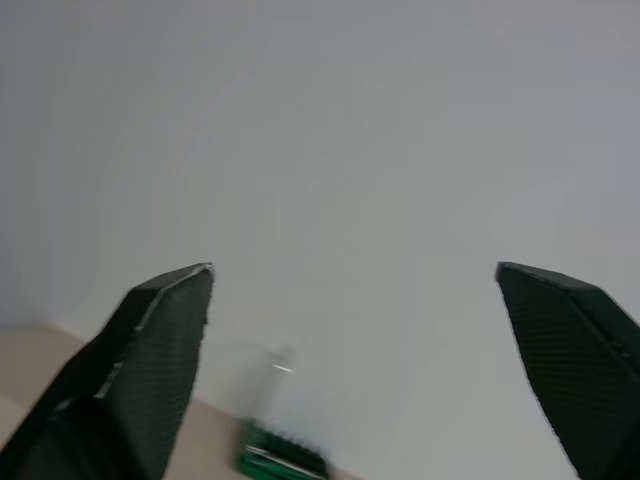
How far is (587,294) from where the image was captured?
0.073m

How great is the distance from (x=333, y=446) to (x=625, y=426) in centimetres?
77.5

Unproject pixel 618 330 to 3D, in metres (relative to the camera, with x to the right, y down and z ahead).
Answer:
(0.049, 0.015, 0.064)

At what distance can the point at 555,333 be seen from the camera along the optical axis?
0.254 feet

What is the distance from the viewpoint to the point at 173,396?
0.076 metres

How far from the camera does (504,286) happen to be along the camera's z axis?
0.098 m

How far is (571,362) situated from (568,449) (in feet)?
0.055

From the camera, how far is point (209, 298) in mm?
100

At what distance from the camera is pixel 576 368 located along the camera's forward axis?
7.2cm

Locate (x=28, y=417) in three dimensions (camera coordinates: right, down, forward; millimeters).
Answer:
(-42, 26, 56)

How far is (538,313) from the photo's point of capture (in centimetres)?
8.4

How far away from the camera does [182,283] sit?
82 mm

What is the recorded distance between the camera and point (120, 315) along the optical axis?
68 millimetres

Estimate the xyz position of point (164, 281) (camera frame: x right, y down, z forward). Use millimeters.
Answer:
(-31, 8, 80)
